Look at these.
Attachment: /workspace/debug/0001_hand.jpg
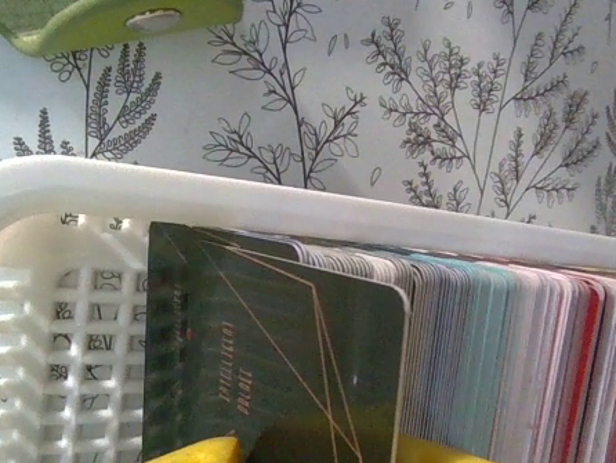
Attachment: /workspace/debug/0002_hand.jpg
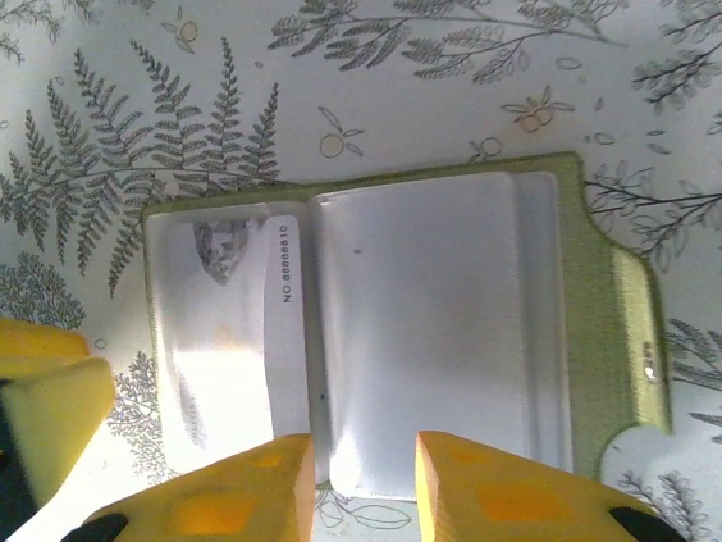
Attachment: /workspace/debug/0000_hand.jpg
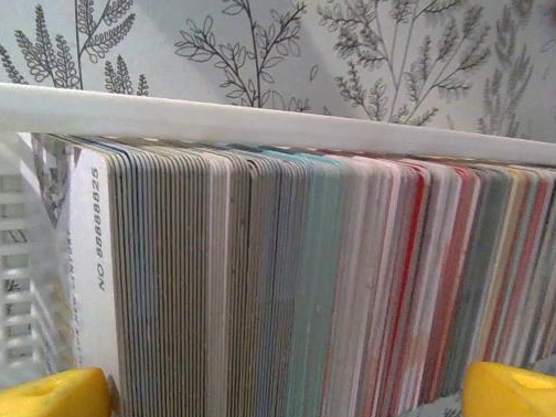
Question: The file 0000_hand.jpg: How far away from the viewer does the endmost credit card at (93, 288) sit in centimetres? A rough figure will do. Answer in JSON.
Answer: {"estimate_cm": 9}

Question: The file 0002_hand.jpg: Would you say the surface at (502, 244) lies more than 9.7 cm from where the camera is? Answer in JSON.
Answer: {"estimate": true}

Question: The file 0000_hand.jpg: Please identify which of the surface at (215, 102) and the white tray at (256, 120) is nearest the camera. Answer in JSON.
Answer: {"estimate": "white tray at (256, 120)"}

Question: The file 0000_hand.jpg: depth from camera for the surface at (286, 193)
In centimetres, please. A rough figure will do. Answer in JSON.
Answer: {"estimate_cm": 10}

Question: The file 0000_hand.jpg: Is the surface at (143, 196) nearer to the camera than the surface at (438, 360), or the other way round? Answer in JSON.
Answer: {"estimate": "surface at (143, 196)"}

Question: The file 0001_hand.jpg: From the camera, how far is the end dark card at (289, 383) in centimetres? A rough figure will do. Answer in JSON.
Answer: {"estimate_cm": 8}

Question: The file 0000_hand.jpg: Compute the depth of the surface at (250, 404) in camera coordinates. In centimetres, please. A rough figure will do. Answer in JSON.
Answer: {"estimate_cm": 11}

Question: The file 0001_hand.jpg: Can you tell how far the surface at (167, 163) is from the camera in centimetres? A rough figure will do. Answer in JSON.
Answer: {"estimate_cm": 13}

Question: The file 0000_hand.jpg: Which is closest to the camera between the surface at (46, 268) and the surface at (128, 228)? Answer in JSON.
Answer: {"estimate": "surface at (128, 228)"}

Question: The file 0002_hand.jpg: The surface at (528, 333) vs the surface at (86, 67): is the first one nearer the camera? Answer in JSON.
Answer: {"estimate": true}

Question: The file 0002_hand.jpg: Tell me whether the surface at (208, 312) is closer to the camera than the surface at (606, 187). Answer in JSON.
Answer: {"estimate": false}

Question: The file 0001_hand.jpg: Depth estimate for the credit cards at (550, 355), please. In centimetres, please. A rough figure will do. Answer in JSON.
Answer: {"estimate_cm": 12}

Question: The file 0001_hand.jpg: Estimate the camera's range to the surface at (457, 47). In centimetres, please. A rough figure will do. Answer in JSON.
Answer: {"estimate_cm": 16}

